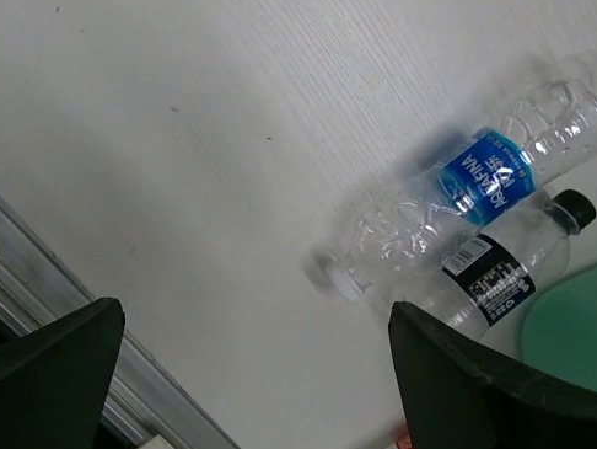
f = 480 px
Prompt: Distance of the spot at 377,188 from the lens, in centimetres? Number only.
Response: 36.8

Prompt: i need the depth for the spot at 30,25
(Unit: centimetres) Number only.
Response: 30.5

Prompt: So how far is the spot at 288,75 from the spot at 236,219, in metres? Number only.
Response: 0.107

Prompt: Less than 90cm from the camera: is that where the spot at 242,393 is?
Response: Yes

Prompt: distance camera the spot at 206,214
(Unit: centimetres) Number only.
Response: 35.2

